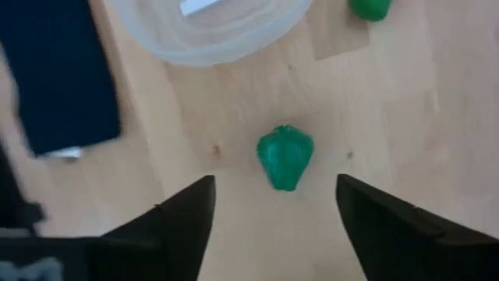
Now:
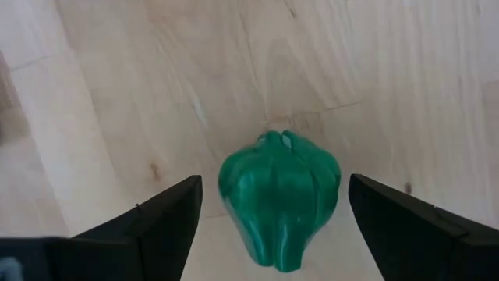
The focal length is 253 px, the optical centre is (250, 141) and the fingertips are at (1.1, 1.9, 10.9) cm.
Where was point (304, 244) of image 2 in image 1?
[298, 179]
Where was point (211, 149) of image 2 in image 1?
[247, 136]
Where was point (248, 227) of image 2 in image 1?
[272, 169]
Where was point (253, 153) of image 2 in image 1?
[273, 135]
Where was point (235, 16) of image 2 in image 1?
[261, 69]
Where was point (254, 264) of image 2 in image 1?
[272, 190]
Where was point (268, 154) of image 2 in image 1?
[281, 135]
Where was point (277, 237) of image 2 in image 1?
[285, 174]
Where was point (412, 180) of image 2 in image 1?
[353, 150]
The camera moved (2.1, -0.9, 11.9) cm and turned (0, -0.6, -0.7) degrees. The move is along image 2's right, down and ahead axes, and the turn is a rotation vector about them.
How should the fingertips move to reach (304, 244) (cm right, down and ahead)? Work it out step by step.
In image 1: (298, 179)
Lens distortion: small
With the camera's turn undone = (298, 179) rotated by (0, 0.6, 0.7) degrees = (300, 180)
Disparity in y = 180 - 244 = -64 px
Pixels from centre = 180 - 141 = 39 px
Depth = (focal length × move down - pixels from centre × move ahead) / disparity = (253 × (-0.9) - 39 × 11.9) / (-64) = (-227.7 - 464.1) / (-64) = -691.8 / (-64) = 10.8 cm
Right of the camera = (x - centre x) × depth / focal length = (304 - 250) × 10.8 / 253 = 2.3 cm
Down from the camera = (y - centre y) × depth / focal length = (244 - 141) × 10.8 / 253 = 4.4 cm
Offset = (right, down, depth) - fingertips = (2.3, 4.4, 10.8) - (1.1, 1.9, 10.9) = (1.2, 2.5, -0.1) cm
Is that point where the fingertips would close? no
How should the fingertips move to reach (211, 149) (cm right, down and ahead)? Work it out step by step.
In image 1: (247, 136)
Lens distortion: small
With the camera's turn undone = (247, 136) rotated by (0, 0.6, 0.7) degrees = (250, 136)
Disparity in x = 250 - 211 = 39 px
Pixels from centre = 250 - 250 = 0 px
Depth = (focal length × move right - pixels from centre × move ahead) / disparity = (253 × 2.1 - 0 × 11.9) / 39 = (531.3 - 0) / 39 = 531.3 / 39 = 13.6 cm
Right of the camera = (x - centre x) × depth / focal length = (211 - 250) × 13.6 / 253 = -2.1 cm
Down from the camera = (y - centre y) × depth / focal length = (149 - 141) × 13.6 / 253 = 0.4 cm
Offset = (right, down, depth) - fingertips = (-2.1, 0.4, 13.6) - (1.1, 1.9, 10.9) = (-3.2, -1.5, 2.7) cm
Is that point where the fingertips would close? no
